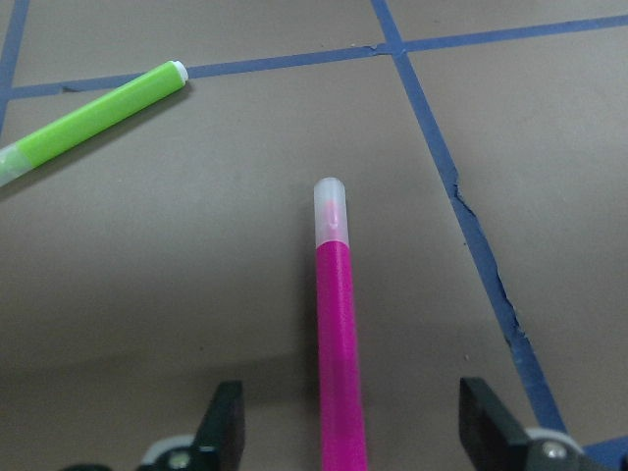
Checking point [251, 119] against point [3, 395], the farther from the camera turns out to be point [251, 119].
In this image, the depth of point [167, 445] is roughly 17.1 centimeters.
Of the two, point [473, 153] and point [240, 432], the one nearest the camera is point [240, 432].
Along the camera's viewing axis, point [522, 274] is 21.0 centimeters out.
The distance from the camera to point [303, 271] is 21.1 centimeters.
